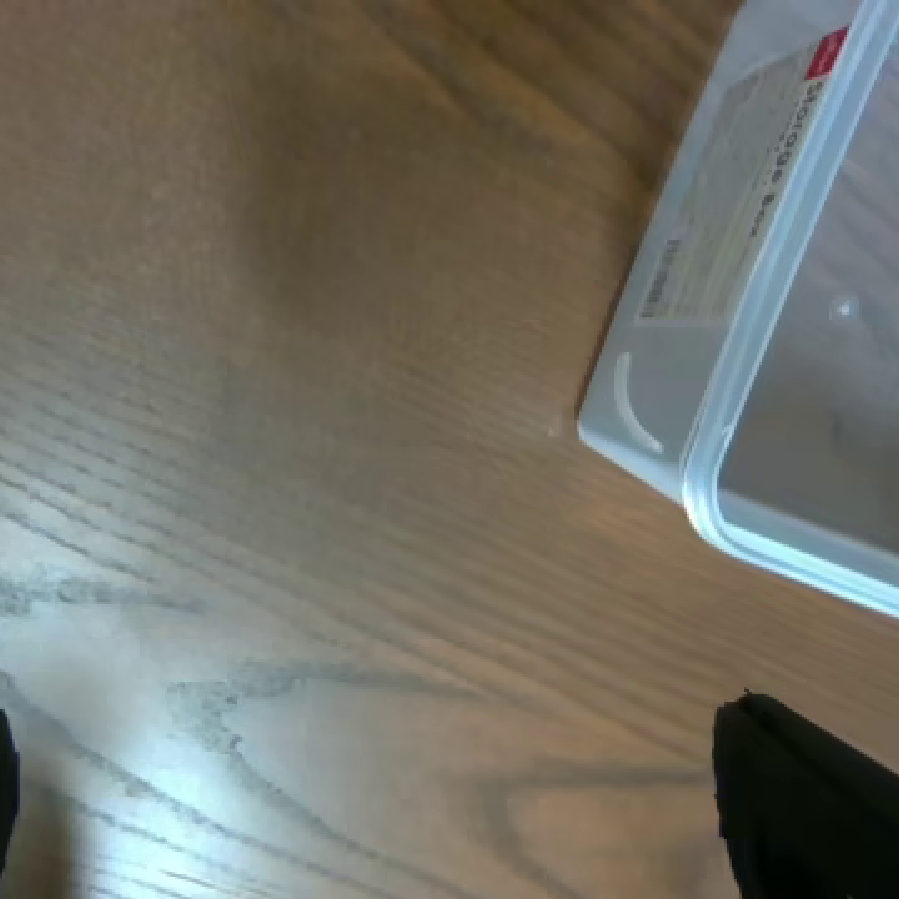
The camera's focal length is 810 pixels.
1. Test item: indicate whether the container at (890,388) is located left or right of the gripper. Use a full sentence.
Aligning the TCP with the container requires a shift to the right.
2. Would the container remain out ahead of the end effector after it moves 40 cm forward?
No
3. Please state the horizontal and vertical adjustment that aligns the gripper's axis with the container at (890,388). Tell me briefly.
The gripper should go 19.2 cm right and 4.3 cm down.
